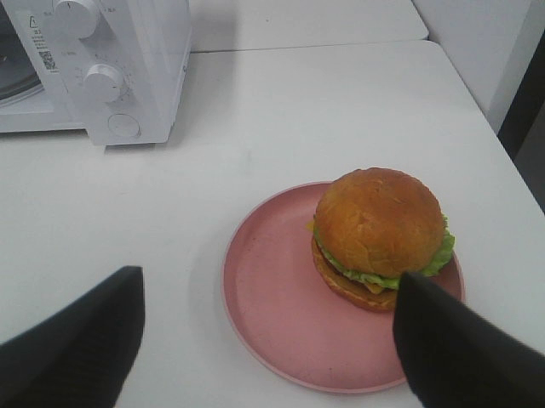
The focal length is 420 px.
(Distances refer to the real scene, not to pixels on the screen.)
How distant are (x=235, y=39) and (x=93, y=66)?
296 mm

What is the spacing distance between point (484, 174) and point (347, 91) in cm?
20.4

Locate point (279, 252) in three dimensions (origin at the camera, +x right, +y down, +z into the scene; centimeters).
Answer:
(0.6, 6.0, 39.6)

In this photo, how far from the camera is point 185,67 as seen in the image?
608mm

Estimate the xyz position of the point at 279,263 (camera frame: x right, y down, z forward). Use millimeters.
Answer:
(6, 69, 388)

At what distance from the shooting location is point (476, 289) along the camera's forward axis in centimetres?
9.8

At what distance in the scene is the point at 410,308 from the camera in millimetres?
116

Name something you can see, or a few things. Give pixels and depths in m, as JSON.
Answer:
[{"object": "golden-bunned burger", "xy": [381, 235], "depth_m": 0.300}, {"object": "round pink plate", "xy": [272, 315], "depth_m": 0.353}]

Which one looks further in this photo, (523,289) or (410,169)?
(410,169)

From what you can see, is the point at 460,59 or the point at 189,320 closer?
the point at 189,320

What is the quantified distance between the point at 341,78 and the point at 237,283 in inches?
13.49

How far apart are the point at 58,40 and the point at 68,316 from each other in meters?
0.409

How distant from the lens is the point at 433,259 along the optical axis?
0.325m

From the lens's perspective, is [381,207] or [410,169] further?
[410,169]

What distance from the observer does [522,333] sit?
8.0cm

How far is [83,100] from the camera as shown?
1.523 feet

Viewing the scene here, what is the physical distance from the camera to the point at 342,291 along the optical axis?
34.6cm

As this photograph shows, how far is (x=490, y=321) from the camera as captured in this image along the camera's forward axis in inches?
3.43
